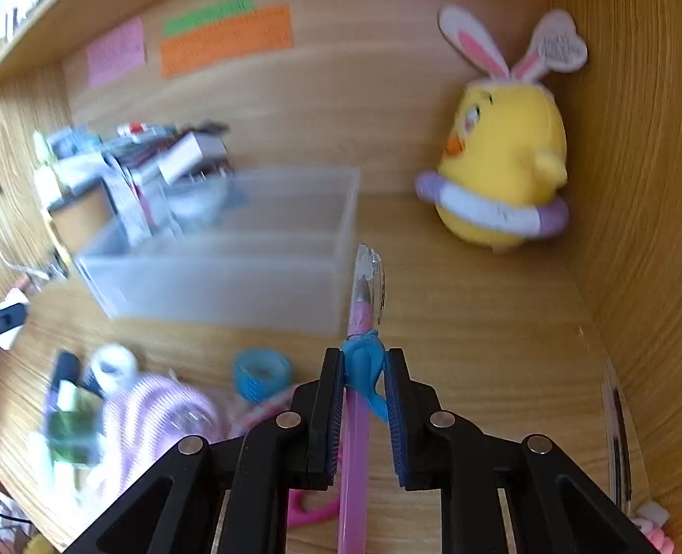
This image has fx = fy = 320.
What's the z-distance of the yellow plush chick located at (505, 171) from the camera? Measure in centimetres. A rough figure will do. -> roughly 23 cm
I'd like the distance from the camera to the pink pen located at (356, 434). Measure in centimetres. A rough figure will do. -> roughly 10 cm
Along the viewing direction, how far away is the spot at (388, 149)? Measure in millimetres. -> roughly 391 mm
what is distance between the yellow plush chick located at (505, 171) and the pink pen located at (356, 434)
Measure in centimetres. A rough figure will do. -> roughly 23 cm
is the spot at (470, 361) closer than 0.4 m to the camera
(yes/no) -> yes
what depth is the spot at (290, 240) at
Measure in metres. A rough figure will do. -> roughly 0.35 m
